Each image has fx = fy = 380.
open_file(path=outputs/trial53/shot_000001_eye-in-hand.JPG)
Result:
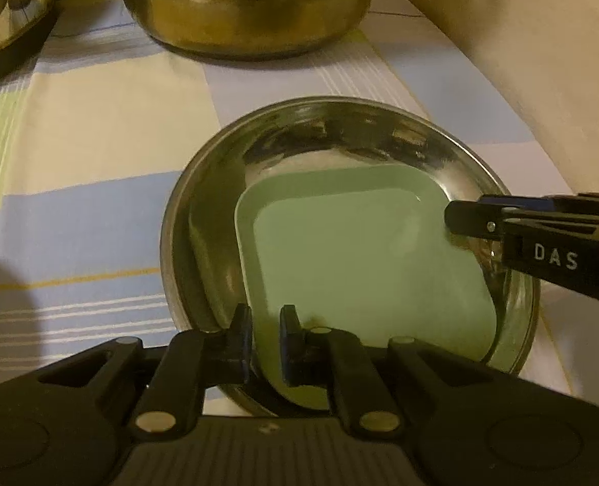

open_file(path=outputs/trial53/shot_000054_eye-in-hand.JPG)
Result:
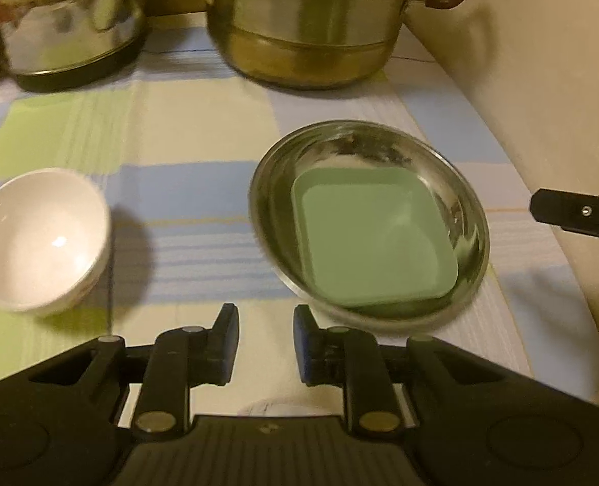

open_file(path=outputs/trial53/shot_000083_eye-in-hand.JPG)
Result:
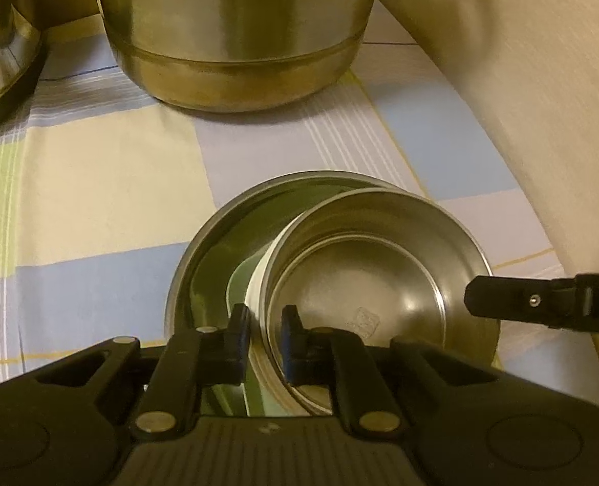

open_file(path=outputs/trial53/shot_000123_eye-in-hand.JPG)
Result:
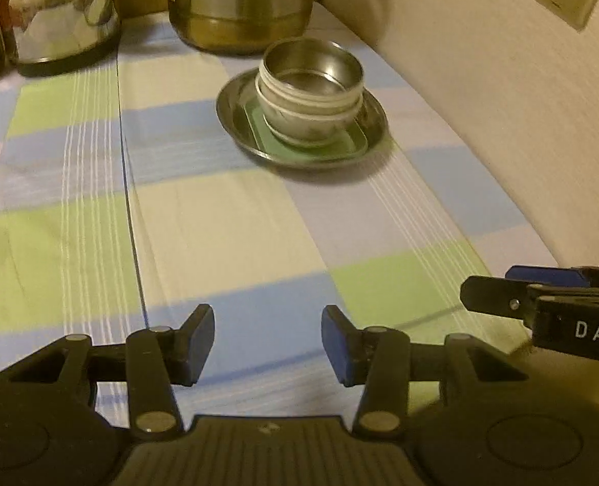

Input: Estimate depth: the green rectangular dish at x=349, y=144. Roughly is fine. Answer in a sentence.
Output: It's roughly 0.47 m from the lens.
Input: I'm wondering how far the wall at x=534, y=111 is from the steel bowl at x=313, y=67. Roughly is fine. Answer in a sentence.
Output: The distance is about 0.29 m.
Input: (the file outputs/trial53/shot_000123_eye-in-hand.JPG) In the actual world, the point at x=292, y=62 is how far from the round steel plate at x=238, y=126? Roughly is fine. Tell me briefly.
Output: Around 0.10 m.
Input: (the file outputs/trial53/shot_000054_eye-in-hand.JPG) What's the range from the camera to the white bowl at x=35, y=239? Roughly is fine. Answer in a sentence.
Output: It's 0.26 m away.
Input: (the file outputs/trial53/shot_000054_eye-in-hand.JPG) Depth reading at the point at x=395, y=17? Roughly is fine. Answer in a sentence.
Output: I'd estimate 0.38 m.
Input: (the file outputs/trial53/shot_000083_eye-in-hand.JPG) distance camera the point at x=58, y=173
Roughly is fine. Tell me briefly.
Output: Looks like 0.28 m.
